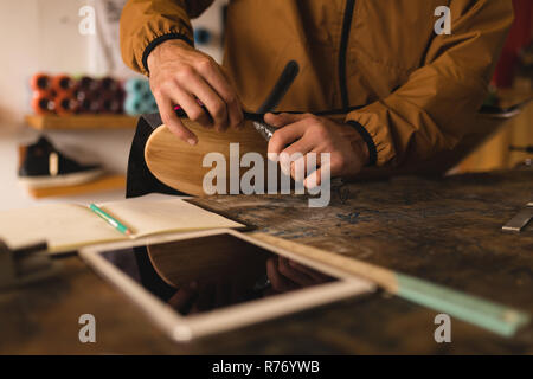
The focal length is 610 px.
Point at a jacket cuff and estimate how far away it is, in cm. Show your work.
Pixel: (160, 42)
Opposite edges: (142, 56), (184, 34)
Size in the image = sqrt((184 - 142)**2 + (56 - 34)**2) = 47 px
Physical size ~ 7.0 cm
Distance = focal length * physical size / size in the image = 610 * 7.0 / 47 = 90.9 cm
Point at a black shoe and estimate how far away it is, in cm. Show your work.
Pixel: (52, 167)
Opposite edges: (20, 161), (101, 174)
Size in the image = sqrt((101 - 20)**2 + (174 - 161)**2) = 82 px
Physical size ~ 21.8 cm
Distance = focal length * physical size / size in the image = 610 * 21.8 / 82 = 162.2 cm
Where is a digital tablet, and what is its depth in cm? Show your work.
Pixel: (217, 280)
Opposite edges: (79, 254), (373, 289)
Size in the image = sqrt((373 - 79)**2 + (289 - 254)**2) = 296 px
Physical size ~ 27.5 cm
Distance = focal length * physical size / size in the image = 610 * 27.5 / 296 = 56.7 cm
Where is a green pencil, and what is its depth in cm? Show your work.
Pixel: (110, 219)
Opposite edges: (90, 205), (130, 233)
Size in the image = sqrt((130 - 90)**2 + (233 - 205)**2) = 49 px
Physical size ~ 5.6 cm
Distance = focal length * physical size / size in the image = 610 * 5.6 / 49 = 69.7 cm
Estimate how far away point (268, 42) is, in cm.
110.2
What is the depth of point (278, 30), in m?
1.079
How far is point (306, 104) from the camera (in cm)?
110.5
